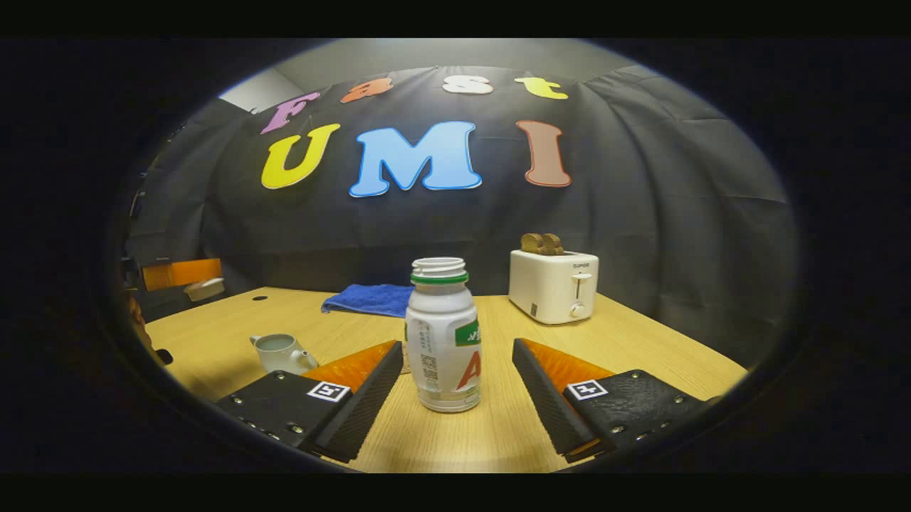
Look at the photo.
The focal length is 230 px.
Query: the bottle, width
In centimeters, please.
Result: ~6.2 cm
